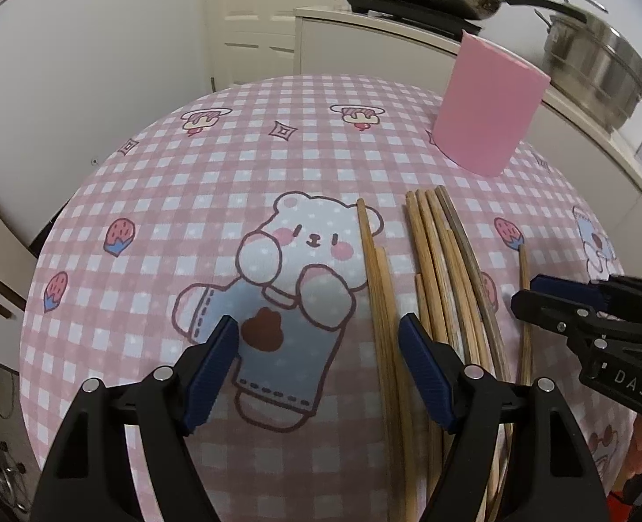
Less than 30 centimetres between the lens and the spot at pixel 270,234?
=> Yes.
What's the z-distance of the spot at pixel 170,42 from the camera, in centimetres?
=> 91.1 centimetres.
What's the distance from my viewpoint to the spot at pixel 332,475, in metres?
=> 0.090 metres.
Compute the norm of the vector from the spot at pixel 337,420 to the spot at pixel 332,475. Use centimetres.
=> 2.7 centimetres.
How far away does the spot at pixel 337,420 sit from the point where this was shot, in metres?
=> 0.104 metres.
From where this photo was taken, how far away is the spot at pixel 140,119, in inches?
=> 42.5 inches.
